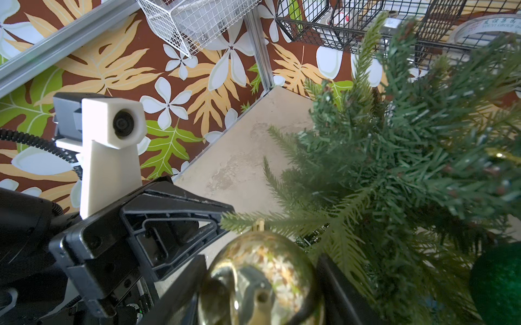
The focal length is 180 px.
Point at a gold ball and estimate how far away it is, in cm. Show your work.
Pixel: (261, 275)
Opposite edges: (208, 273), (314, 273)
Size in the image = 314 − 208 = 106 px
Real size ≈ 4.2 cm
Depth = focal length × real size ÷ size in the image = 180 × 4.2 ÷ 106 = 7.1 cm
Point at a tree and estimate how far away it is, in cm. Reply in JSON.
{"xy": [409, 169], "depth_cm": 12.1}
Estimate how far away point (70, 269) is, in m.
0.115
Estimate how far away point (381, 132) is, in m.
0.133
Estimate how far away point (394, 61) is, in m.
0.107
